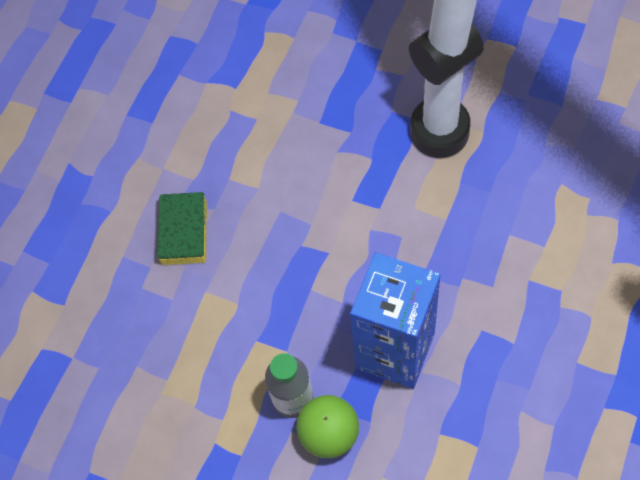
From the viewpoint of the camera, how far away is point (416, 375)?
129.8 centimetres

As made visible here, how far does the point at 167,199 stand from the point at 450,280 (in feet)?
1.239

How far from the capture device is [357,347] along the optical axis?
4.150 feet

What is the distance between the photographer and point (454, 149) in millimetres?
1438

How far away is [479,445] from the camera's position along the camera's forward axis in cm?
129.6

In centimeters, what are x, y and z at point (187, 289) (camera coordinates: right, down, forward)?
(-16.8, 6.3, 140.1)

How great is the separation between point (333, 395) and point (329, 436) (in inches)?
2.15

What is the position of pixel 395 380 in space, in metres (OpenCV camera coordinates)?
(0.091, 0.169, 1.324)

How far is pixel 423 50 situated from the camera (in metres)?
1.263

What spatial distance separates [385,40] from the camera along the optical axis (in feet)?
5.044

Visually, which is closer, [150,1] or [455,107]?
[455,107]

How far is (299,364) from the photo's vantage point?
1245mm

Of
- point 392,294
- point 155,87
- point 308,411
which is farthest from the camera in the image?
point 155,87

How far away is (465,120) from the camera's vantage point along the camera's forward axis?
1.437 meters

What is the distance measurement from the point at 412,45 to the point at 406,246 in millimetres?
266

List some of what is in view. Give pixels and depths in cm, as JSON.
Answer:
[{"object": "bottle", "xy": [288, 384], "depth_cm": 123.1}]

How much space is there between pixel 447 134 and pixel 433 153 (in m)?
0.032

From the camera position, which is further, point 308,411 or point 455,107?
point 455,107
